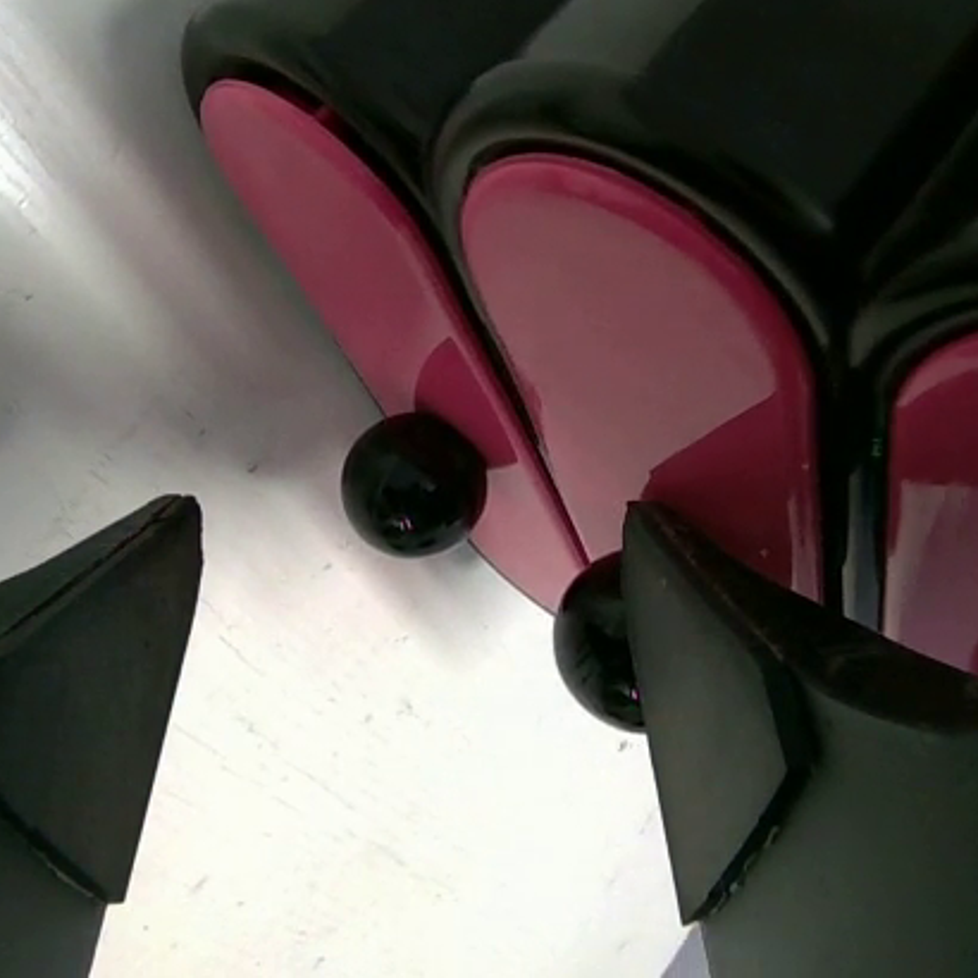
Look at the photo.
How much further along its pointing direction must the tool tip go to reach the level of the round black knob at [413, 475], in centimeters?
2.5 centimeters.

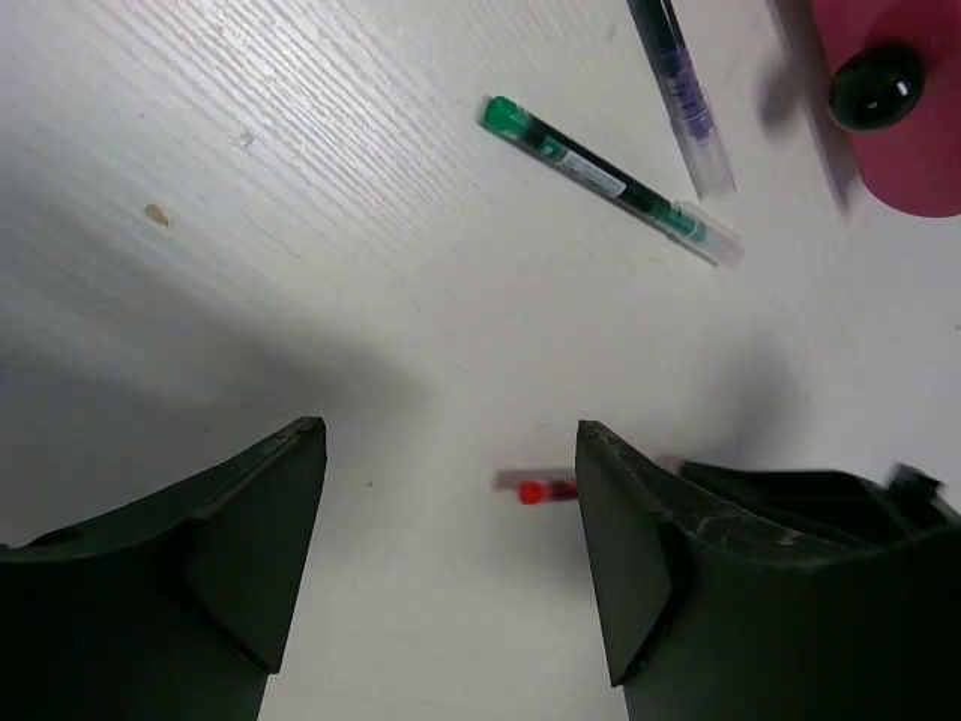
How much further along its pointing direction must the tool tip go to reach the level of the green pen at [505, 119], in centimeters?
9.1 centimeters.

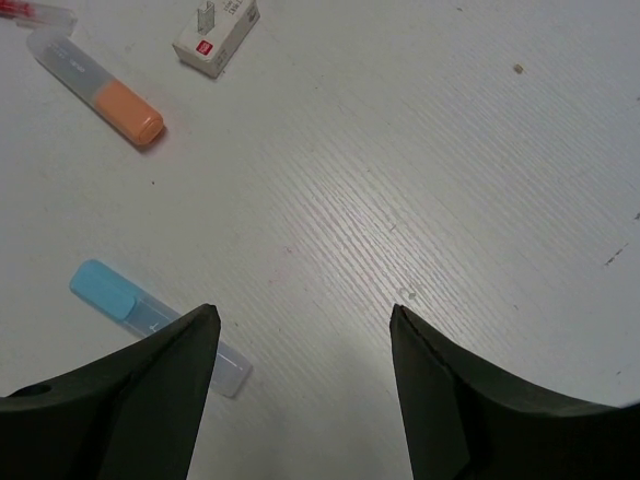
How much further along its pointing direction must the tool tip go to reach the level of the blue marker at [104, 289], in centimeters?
6.3 centimeters.

